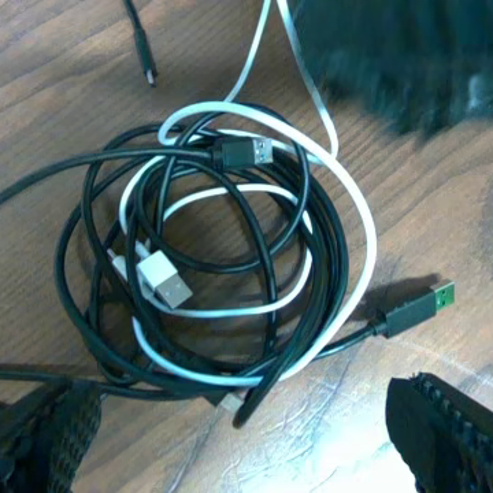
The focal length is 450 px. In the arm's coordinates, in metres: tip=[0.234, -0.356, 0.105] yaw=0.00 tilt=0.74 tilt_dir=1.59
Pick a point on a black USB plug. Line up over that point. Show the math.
Black USB plug: at (396, 321)
Spot straight below the gripper: (244, 392)
Offset right in the picture ≈ 0.068 m
Offset up in the picture ≈ 0.030 m
Picture right, in the arm's axes = (cos(yaw), sin(yaw)) = (cos(0.00), sin(0.00)) = (1.000, 0.000)
Picture up, in the arm's axes = (-sin(yaw), cos(yaw)) = (0.000, 1.000)
Move = offset right · picture right + offset up · picture up = 0.068 · (1.000, 0.000) + 0.030 · (0.000, 1.000) = (0.068, 0.030) m
New position = tip + move = (0.234, -0.356) + (0.068, 0.030) = (0.302, -0.326) m
Length of the move = √(0.068² + 0.030²) = 0.074 m
Already lined up (within 0.02 m)? 0.074 ≥ 0.02, so no
